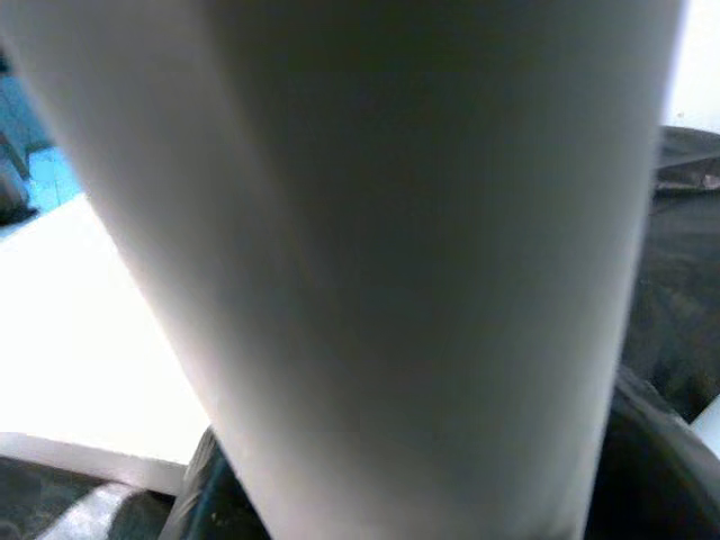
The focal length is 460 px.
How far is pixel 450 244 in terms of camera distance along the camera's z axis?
47mm

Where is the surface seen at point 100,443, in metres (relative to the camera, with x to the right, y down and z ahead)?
(-0.145, 0.100, 0.252)

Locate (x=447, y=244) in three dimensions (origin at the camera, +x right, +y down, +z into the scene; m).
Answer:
(0.009, -0.002, 0.047)

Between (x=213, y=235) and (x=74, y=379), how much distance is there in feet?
0.986

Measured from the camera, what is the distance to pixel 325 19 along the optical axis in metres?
0.039

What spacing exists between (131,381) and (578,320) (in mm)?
296

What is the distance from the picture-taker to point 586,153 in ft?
0.178

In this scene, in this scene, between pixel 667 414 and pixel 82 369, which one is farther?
pixel 82 369

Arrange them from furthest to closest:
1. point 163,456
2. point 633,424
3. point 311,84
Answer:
point 163,456
point 633,424
point 311,84

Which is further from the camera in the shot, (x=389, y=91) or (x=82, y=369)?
(x=82, y=369)

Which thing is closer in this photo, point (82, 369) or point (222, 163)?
point (222, 163)

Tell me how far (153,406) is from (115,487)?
0.163 ft

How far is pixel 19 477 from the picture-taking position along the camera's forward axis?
0.778 ft

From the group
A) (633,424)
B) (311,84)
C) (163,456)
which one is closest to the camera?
(311,84)

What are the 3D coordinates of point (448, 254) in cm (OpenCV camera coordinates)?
(0.9, -0.1, 4.8)

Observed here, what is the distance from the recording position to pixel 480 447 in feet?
0.185

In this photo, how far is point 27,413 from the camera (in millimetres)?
267

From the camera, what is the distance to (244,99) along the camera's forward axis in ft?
0.141

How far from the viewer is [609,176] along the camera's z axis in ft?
0.251

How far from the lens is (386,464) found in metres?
0.057

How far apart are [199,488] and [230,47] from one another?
0.185ft

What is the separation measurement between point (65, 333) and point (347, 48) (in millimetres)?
357
